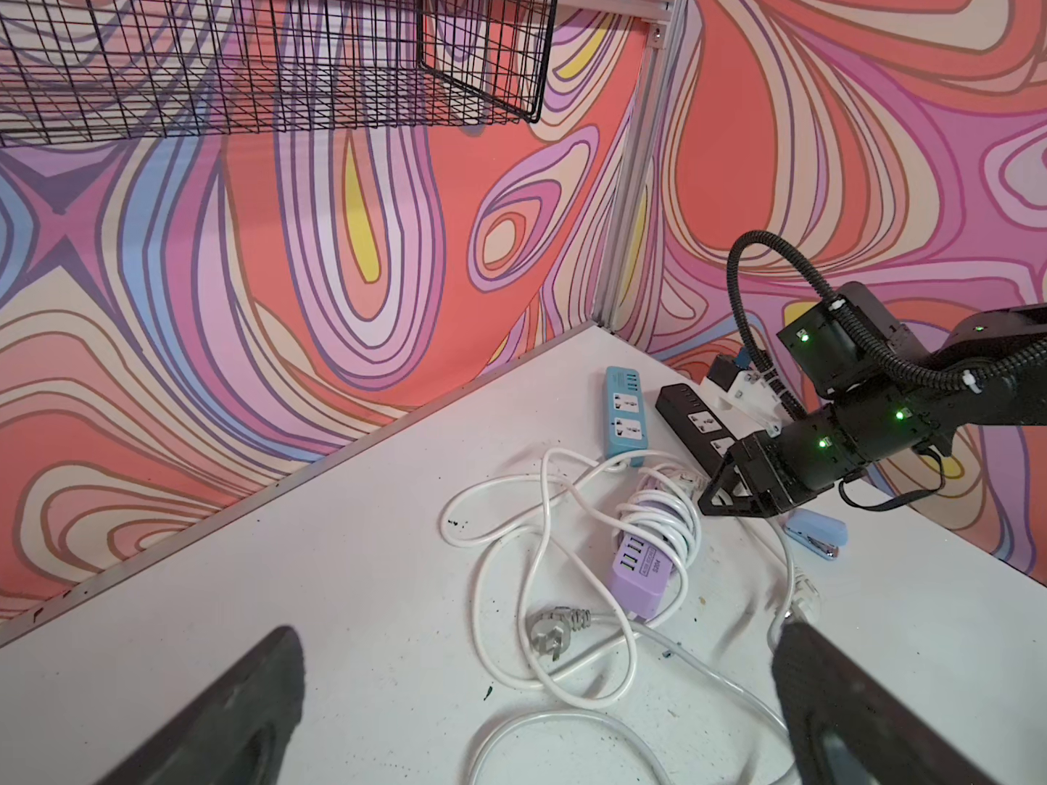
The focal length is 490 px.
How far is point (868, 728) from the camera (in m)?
0.068
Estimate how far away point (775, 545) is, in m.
0.546
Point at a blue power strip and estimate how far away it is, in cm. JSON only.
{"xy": [625, 433], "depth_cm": 62.6}
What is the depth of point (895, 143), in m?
0.553
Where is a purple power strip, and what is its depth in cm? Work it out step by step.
Position in the image: (644, 570)
Edges: (612, 565), (666, 588)
Size in the image = √((666 − 612)² + (588 − 565)²) = 59 px
Real size ≈ 4.9 cm
Distance = focal length × real size / size in the image = 490 × 4.9 / 59 = 40.7 cm
